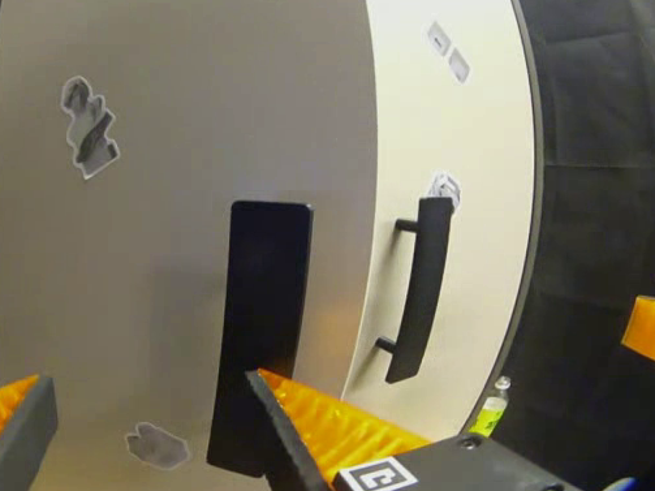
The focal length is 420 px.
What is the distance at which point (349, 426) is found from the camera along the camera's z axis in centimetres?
11.9

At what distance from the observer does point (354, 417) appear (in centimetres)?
12.5

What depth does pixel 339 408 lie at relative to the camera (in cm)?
13.2

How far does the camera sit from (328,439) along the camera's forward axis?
111 millimetres
